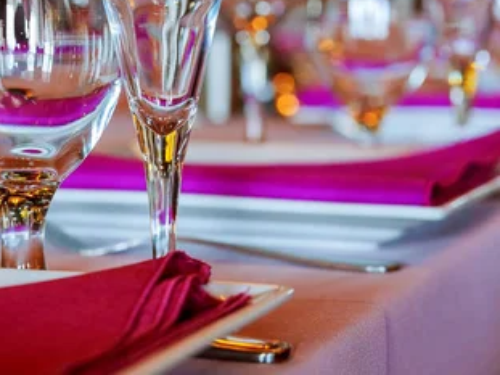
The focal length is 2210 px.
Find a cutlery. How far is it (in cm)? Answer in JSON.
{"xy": [227, 247], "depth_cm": 97.1}
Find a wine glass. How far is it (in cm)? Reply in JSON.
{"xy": [20, 58], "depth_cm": 86.9}
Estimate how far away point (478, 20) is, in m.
1.237
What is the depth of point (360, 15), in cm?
127.6
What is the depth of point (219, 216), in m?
1.033
